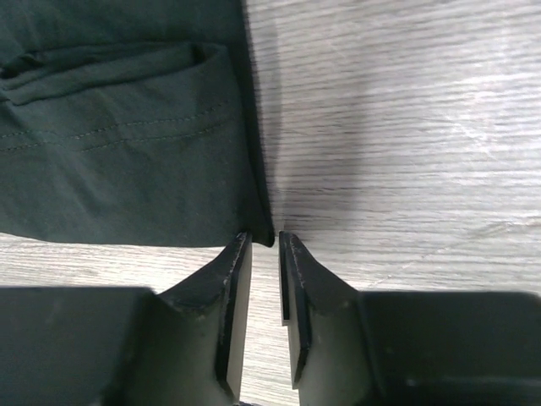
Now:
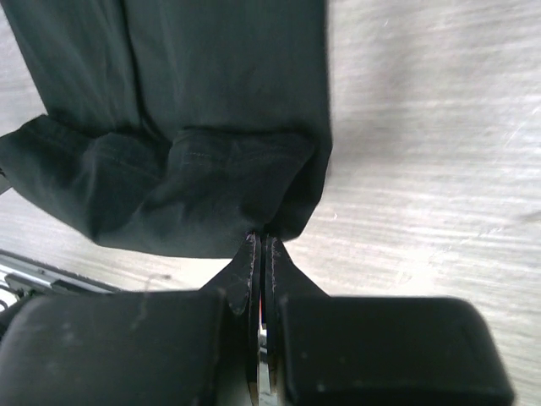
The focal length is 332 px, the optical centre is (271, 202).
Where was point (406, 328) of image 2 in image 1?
on the gripper
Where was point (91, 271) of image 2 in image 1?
out of view
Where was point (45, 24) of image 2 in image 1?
out of view
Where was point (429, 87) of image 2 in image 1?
[346, 72]
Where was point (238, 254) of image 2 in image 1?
on the gripper
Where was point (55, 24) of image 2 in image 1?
out of view
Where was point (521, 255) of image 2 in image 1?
[473, 279]
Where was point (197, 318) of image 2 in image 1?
on the gripper
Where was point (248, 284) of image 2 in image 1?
on the gripper
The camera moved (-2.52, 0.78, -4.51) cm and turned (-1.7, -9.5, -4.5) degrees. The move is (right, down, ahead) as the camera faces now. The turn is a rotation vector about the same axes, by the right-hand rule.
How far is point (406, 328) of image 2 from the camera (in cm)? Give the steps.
Match in image 1: it moves with the camera, so can't triangulate
Depth ≈ 3.2 cm
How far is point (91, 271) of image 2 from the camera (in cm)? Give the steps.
Match in image 1: out of view, so can't triangulate
Depth ≈ 40.4 cm
